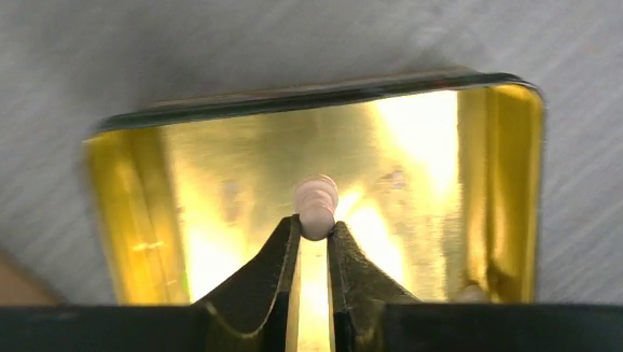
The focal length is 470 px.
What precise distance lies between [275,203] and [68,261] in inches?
4.24

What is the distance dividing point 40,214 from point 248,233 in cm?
10.0

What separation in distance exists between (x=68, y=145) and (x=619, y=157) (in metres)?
0.269

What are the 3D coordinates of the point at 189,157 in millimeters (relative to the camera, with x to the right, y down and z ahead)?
(-57, -8, 218)

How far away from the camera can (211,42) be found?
207 millimetres

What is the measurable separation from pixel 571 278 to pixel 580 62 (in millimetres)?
115

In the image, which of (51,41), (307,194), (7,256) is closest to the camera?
(307,194)

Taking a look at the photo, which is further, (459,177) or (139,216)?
(459,177)

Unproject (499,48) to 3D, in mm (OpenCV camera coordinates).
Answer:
(87, -59, 213)

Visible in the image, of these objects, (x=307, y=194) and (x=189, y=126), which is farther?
(x=189, y=126)

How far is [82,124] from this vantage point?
215 mm

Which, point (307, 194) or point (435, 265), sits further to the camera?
point (435, 265)

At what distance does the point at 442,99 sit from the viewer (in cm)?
21.6

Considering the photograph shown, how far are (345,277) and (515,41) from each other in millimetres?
169

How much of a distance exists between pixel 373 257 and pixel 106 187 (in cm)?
13.0

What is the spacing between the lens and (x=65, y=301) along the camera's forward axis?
238mm

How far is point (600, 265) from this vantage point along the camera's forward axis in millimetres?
248

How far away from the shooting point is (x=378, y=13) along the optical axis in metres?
0.206

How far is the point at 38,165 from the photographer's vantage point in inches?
8.64

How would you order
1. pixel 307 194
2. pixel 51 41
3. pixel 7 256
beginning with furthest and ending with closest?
pixel 7 256, pixel 51 41, pixel 307 194

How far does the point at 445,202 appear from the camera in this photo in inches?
9.09

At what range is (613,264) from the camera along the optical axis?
9.77 inches

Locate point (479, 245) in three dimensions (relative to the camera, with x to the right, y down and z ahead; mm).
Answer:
(87, 36, 239)
